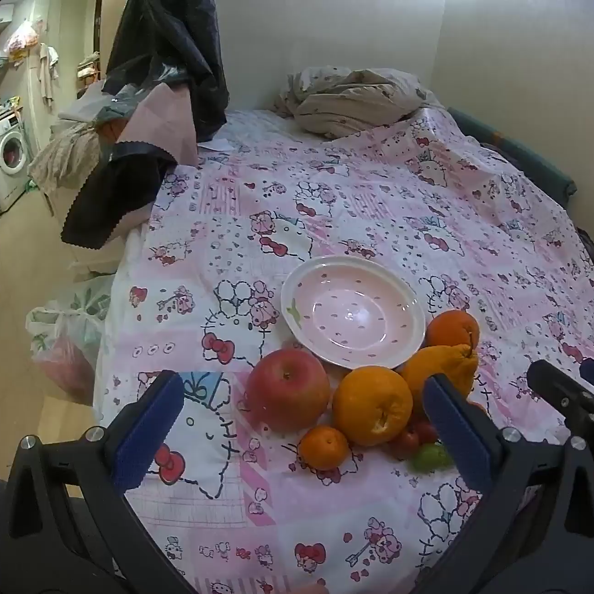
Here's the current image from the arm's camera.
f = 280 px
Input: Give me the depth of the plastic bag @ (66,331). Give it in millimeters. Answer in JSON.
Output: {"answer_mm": 538}
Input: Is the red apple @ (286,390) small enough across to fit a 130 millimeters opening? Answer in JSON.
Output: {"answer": true}
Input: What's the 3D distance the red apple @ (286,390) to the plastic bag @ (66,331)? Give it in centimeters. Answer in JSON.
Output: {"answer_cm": 67.5}
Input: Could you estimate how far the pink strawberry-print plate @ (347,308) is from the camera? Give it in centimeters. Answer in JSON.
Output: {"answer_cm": 39.4}
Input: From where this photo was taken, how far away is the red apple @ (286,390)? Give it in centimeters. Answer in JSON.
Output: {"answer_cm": 23.4}
